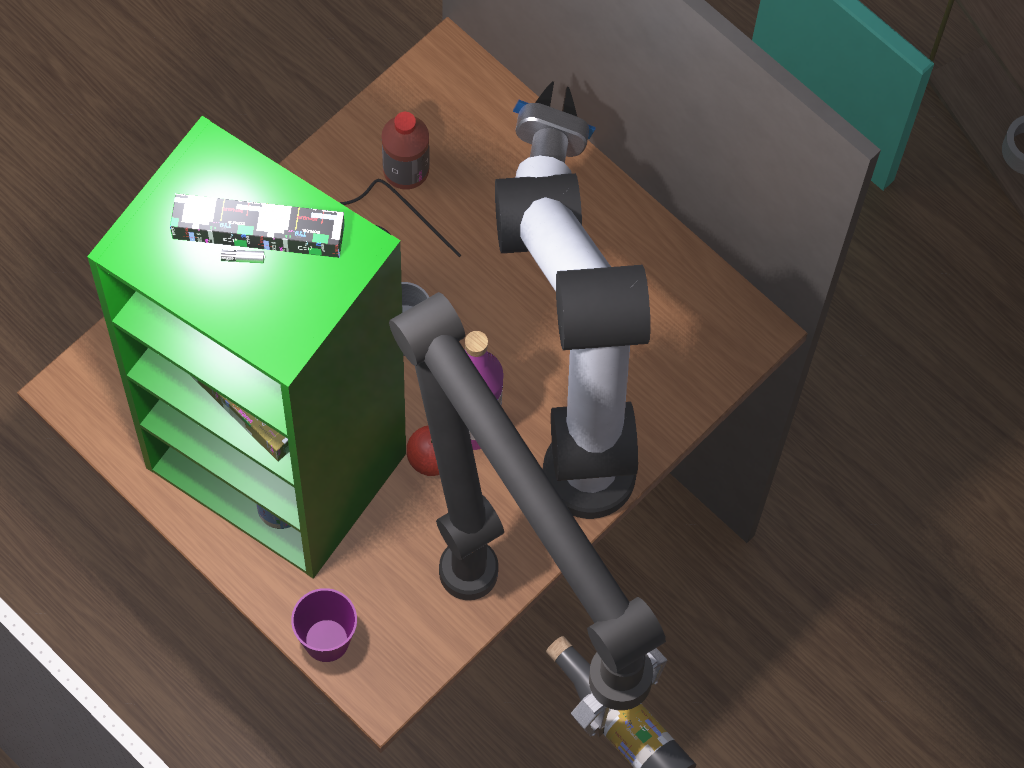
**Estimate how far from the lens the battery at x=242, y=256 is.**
3.21 m.

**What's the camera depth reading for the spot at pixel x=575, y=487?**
3.84 m.

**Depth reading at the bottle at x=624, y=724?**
3.40 m.

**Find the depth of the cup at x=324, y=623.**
3.79 m.

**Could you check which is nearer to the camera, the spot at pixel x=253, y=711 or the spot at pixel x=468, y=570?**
The spot at pixel x=468, y=570.

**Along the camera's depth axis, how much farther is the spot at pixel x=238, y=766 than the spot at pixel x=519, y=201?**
0.97 m.

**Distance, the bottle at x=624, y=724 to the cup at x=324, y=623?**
0.56 m.

